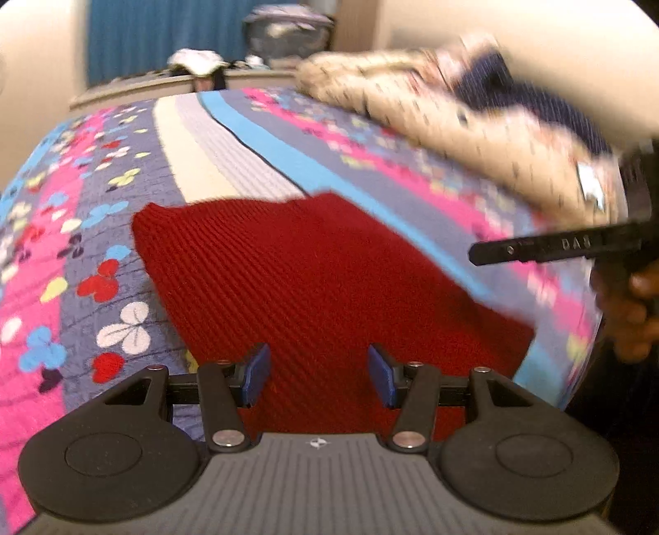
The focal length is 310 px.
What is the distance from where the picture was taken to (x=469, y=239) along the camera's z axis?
1.522 ft

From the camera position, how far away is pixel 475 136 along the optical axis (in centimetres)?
72.1

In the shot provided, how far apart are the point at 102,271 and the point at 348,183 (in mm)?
436

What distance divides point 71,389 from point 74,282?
0.497 feet

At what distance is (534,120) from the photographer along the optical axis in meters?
0.833

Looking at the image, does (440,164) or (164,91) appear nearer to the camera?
(440,164)

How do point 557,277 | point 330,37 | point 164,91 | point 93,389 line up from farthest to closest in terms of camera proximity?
point 330,37
point 164,91
point 557,277
point 93,389

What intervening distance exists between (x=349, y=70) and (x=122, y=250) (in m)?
1.215

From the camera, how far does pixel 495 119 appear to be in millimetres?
895

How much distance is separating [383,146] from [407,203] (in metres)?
0.385

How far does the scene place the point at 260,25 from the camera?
1.700 m

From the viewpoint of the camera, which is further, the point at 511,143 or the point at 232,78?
the point at 232,78

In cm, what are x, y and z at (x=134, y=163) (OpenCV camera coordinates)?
(-40.8, -24.6, 55.0)

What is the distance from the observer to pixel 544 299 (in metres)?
0.381

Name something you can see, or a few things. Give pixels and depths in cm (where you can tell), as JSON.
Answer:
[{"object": "dark red knitted garment", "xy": [313, 267]}, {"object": "star-patterned duvet", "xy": [473, 136], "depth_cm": 72.7}, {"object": "flowered bedspread", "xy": [49, 254]}]

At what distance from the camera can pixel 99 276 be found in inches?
11.71

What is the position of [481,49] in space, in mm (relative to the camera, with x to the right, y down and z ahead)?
(779, -1096, 1025)

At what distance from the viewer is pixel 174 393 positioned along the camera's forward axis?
87 millimetres
